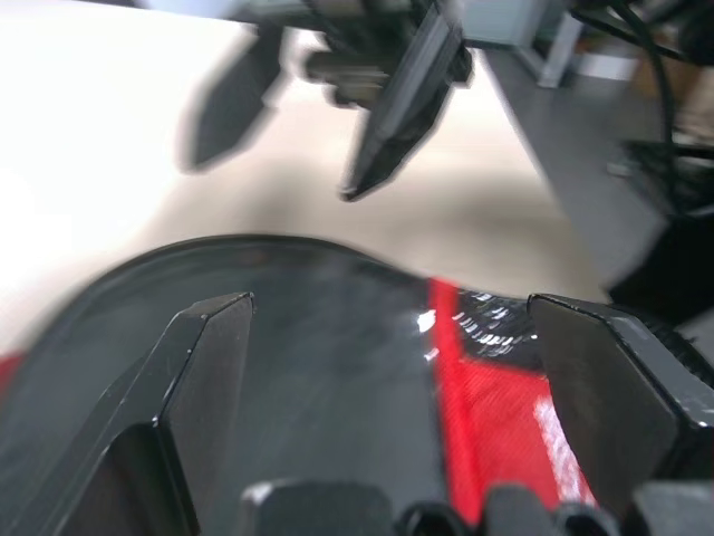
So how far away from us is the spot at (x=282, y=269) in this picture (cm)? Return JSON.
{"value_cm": 21.6}
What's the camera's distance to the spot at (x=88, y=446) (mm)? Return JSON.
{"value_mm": 55}
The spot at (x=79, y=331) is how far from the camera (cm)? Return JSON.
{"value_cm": 17.6}
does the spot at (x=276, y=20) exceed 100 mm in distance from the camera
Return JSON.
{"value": true}
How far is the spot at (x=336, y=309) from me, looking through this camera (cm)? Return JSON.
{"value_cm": 20.0}
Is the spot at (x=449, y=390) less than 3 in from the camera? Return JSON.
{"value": false}
